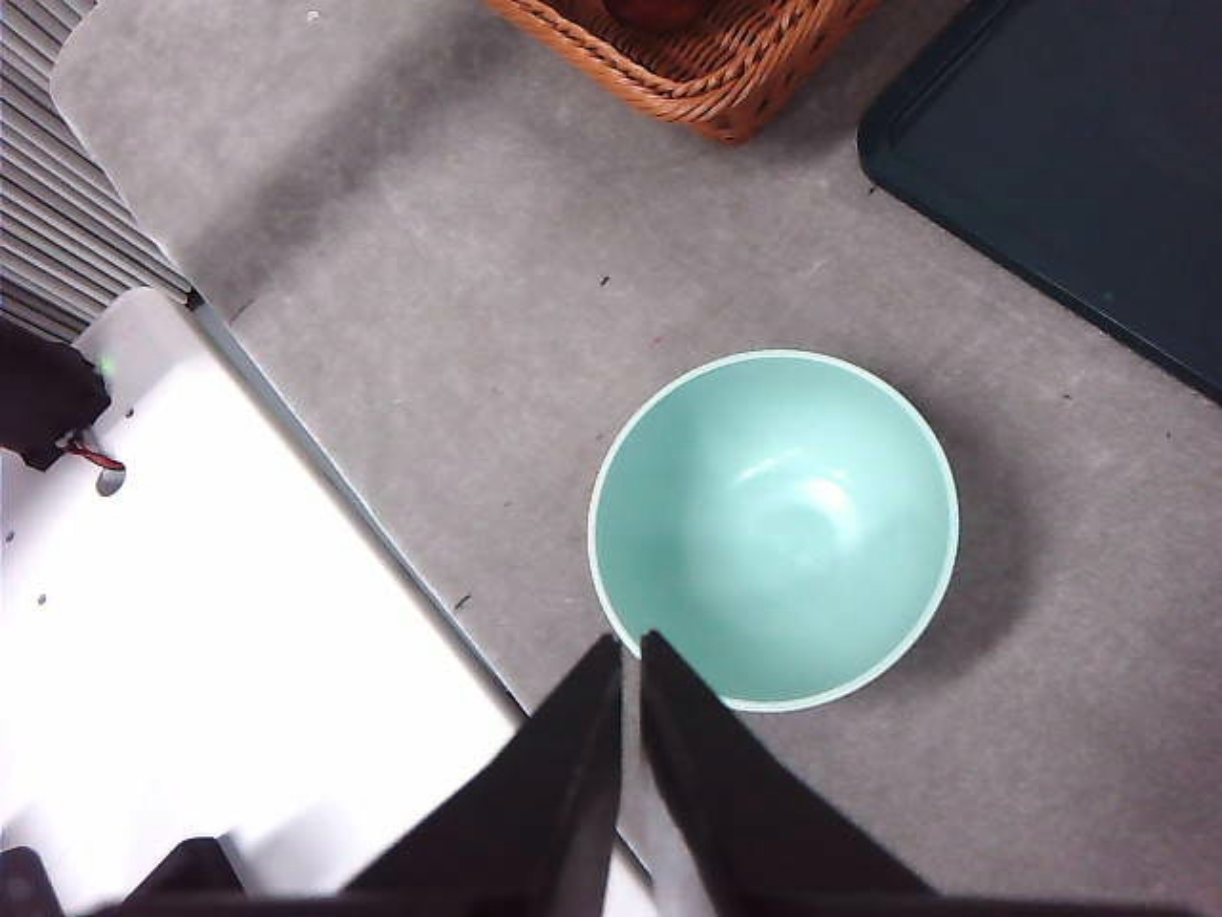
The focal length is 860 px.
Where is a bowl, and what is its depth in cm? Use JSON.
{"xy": [774, 526], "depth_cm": 33.2}
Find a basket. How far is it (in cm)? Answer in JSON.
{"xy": [707, 46], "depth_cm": 41.2}
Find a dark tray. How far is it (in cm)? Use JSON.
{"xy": [1070, 155], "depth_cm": 33.9}
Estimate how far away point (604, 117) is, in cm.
42.9
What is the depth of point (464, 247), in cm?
43.1
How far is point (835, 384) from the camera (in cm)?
30.5
